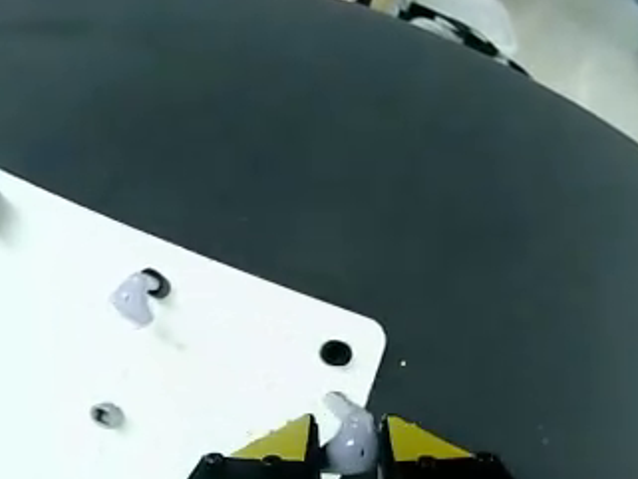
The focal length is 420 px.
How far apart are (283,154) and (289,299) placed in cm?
7.3

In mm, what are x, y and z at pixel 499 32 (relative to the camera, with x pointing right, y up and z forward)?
(622, 743, 1256)

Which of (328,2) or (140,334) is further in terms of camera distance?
(328,2)

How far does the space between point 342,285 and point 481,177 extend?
0.097 m

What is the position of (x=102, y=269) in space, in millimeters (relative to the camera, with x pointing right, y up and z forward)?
(-97, -12, 169)

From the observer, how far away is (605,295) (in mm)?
201

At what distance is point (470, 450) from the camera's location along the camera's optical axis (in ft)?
0.555

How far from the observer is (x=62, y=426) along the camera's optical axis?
14.6 centimetres

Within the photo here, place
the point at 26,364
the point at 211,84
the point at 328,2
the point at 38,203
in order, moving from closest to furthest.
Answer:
the point at 26,364
the point at 38,203
the point at 211,84
the point at 328,2

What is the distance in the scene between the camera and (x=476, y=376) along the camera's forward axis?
0.592 feet

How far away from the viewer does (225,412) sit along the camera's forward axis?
158 mm

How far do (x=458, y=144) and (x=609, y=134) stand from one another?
0.437 feet

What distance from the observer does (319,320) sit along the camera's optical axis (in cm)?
17.3

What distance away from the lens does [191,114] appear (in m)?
0.205

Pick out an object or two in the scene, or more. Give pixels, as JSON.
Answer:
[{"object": "small pale earbud", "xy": [346, 438]}]

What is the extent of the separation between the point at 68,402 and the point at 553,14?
1992mm

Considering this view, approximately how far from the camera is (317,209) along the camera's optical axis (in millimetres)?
196

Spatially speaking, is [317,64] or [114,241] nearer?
[114,241]
